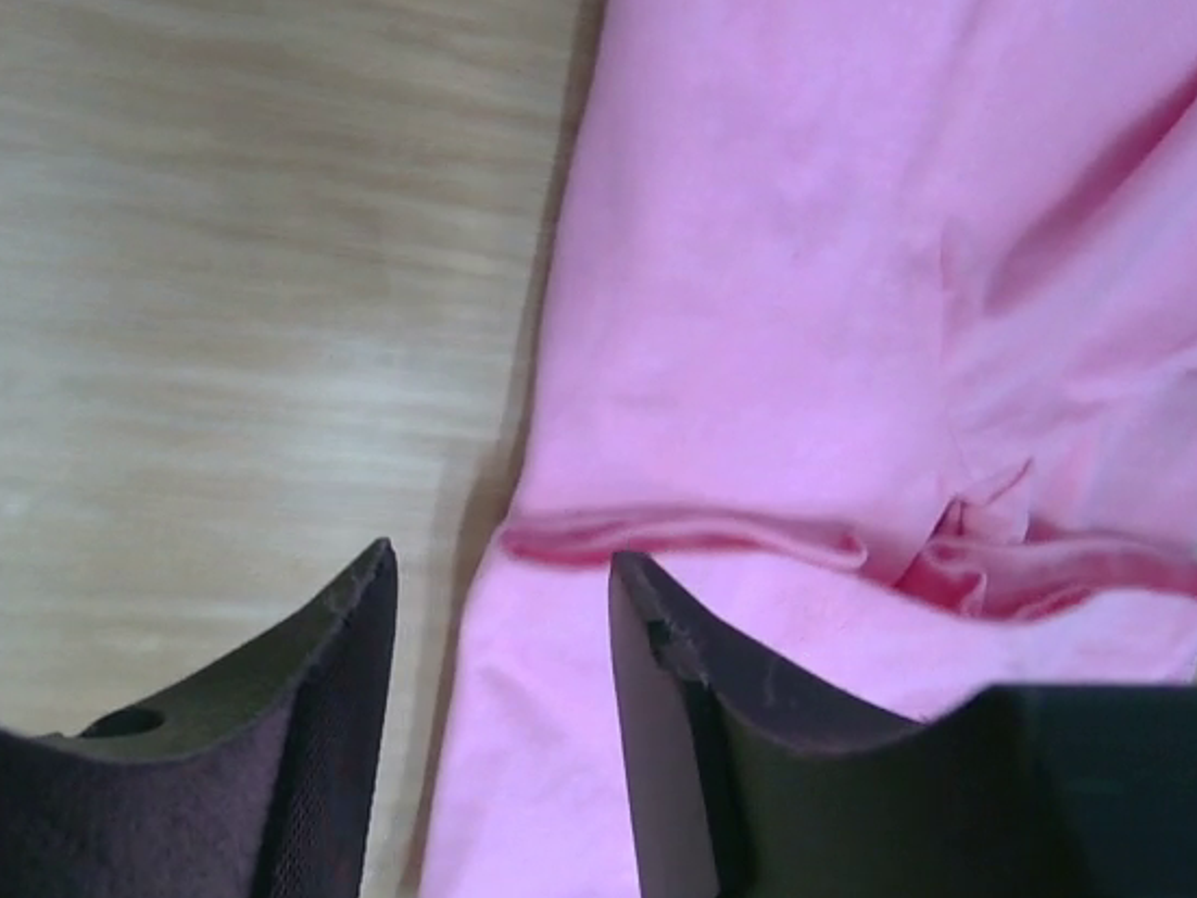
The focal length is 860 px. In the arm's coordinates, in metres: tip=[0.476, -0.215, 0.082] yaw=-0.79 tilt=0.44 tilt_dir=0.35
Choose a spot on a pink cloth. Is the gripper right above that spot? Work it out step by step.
Pink cloth: at (880, 351)
Going straight down, the gripper lands at: (457, 403)
Offset right in the image ≈ 0.107 m
Offset up in the image ≈ 0.008 m
Image right, in the arm's axes = (cos(yaw), sin(yaw)) = (cos(-0.79), sin(-0.79)) = (0.704, -0.710)
Image up, in the arm's axes = (-sin(yaw), cos(yaw)) = (0.710, 0.704)
Move = offset right × image right + offset up × image up = 0.107 × (0.704, -0.710) + 0.008 × (0.710, 0.704) = (0.081, -0.070) m
New position = tip + move = (0.476, -0.215) + (0.081, -0.070) = (0.557, -0.285) m
Distance to move = √(0.081² + (-0.070)²) = 0.107 m
Lined up (within 0.02 m)? 0.107 ≥ 0.02, so no
